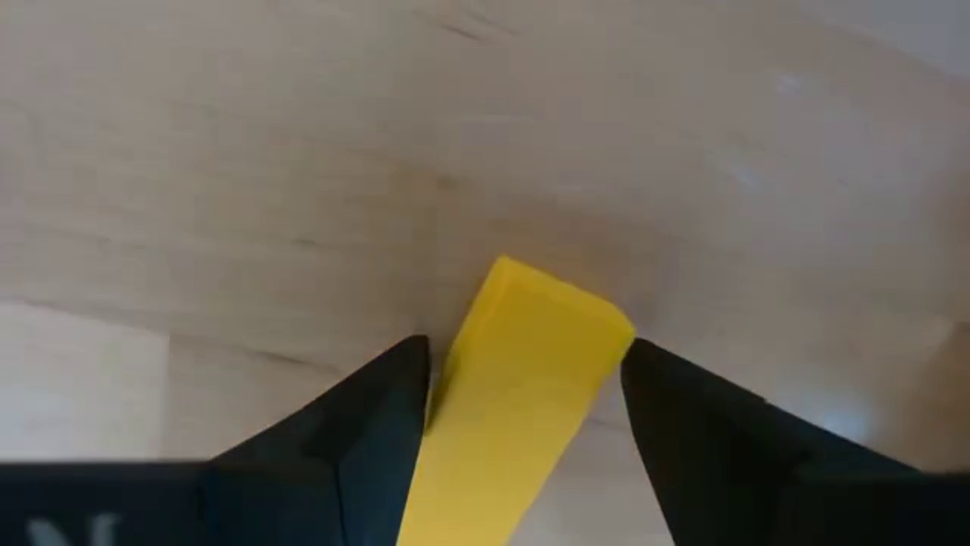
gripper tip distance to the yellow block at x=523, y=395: 1.4 cm
